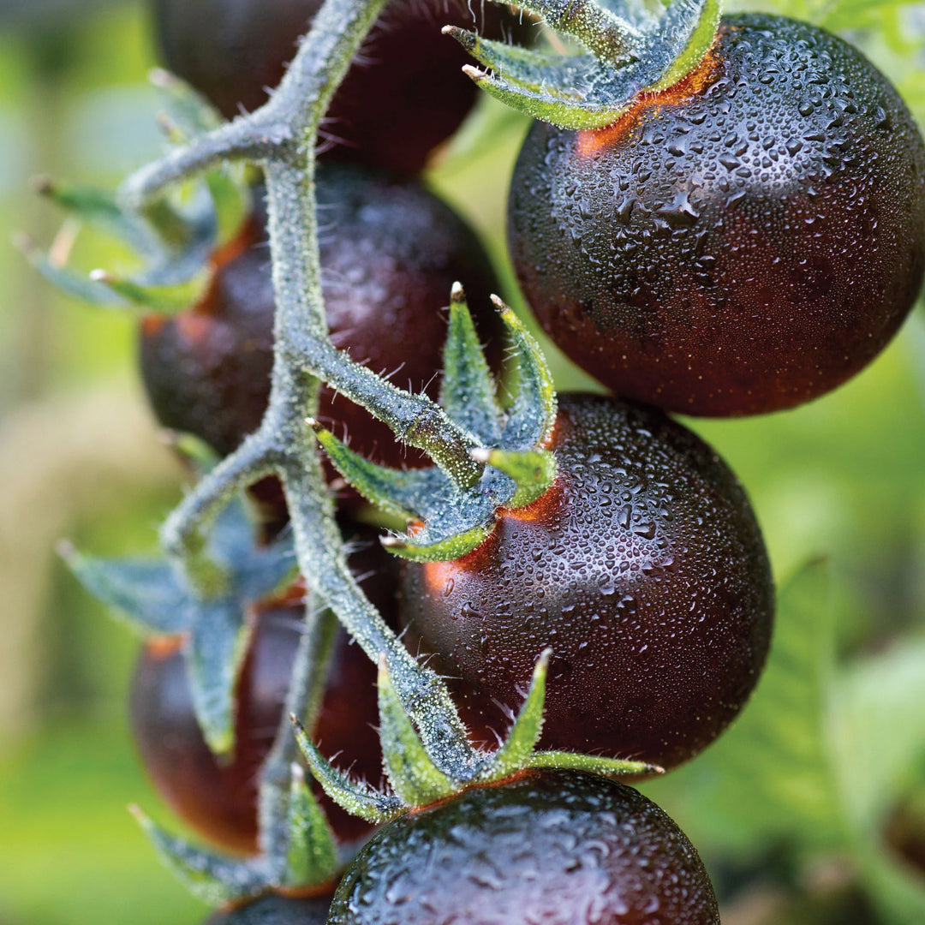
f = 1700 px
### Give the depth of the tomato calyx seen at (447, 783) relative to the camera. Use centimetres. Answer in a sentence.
The tomato calyx seen at (447, 783) has a depth from the camera of 14.0 cm.

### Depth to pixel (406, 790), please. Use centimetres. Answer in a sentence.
Pixel (406, 790) lies at roughly 14.0 cm from the camera.

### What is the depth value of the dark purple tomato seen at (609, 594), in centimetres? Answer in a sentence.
The range from the camera to the dark purple tomato seen at (609, 594) is 14.4 cm.

